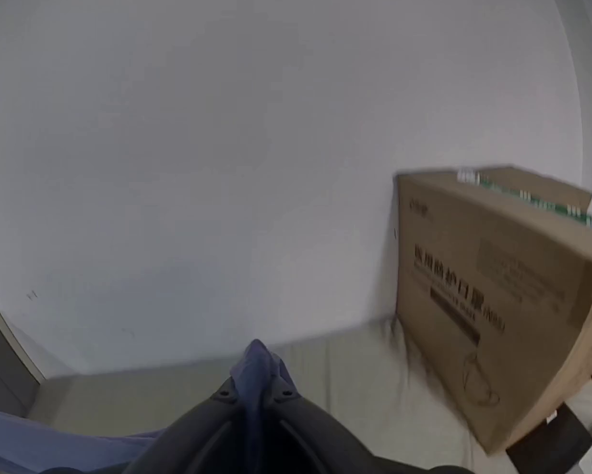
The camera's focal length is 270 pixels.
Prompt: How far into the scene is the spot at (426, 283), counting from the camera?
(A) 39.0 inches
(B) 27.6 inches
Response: B

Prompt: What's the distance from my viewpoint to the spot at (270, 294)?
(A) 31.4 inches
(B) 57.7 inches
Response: A

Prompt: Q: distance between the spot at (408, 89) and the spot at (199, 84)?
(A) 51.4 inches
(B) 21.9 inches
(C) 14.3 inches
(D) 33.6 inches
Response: B

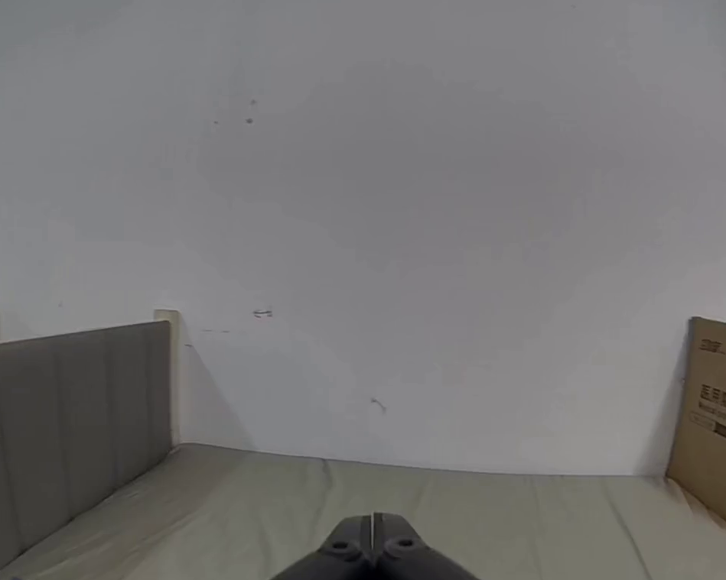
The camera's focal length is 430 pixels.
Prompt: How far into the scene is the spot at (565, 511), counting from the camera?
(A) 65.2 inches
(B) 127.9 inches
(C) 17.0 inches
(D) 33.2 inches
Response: D

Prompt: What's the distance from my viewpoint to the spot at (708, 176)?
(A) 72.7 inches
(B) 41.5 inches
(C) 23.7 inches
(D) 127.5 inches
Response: B

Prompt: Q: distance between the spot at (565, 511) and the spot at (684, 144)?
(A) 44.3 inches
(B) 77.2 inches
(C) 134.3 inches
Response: A

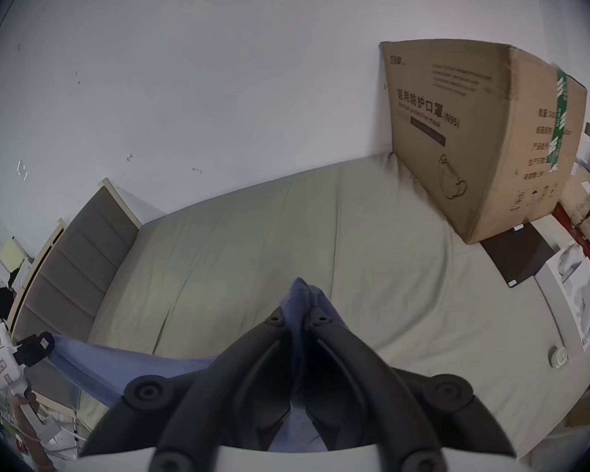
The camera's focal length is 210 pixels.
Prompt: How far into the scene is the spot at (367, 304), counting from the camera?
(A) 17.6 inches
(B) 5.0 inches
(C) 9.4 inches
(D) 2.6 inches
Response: A

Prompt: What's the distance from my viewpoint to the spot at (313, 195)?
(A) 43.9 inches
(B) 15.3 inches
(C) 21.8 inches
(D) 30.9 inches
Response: D

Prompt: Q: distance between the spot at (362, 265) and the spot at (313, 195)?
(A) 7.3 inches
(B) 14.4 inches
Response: B

